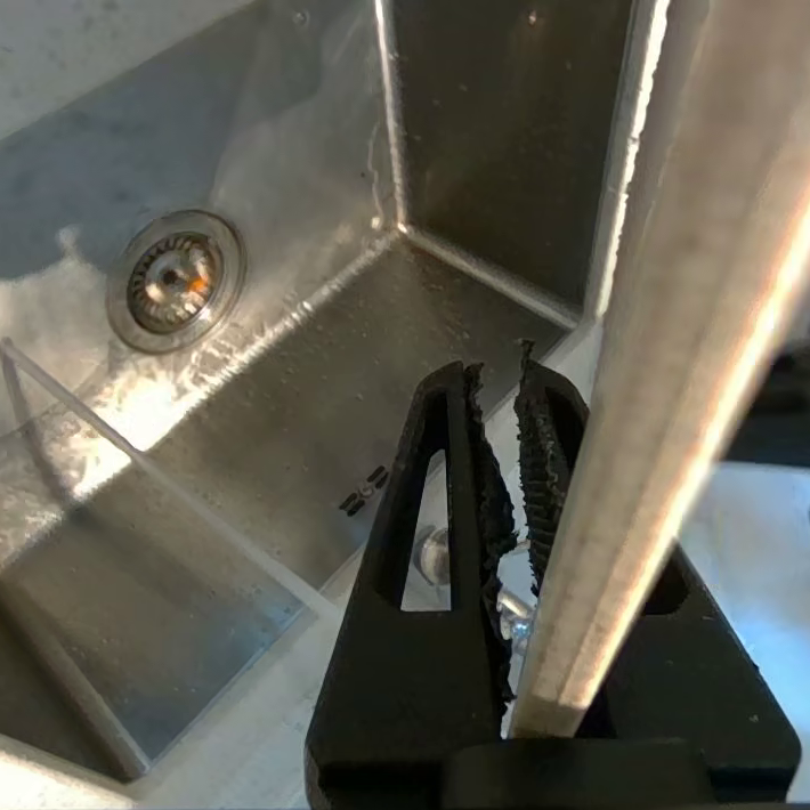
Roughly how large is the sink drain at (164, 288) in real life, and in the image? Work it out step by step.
Real size ≈ 11.4 cm
Endpoints: (116, 330), (233, 231)
Size in pixels = sqrt((233 - 116)^2 + (330 - 231)^2) = 153 px
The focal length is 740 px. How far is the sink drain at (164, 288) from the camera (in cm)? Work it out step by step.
Depth = focal length * real size / size in pixels = 740 * 11.4 / 153 = 55.1 cm
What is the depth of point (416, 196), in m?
0.69
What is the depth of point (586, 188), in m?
0.56
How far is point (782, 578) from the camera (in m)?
0.62
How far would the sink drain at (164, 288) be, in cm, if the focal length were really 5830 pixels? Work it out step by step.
Depth = focal length * real size / size in pixels = 5830 * 11.4 / 153 = 434.4 cm
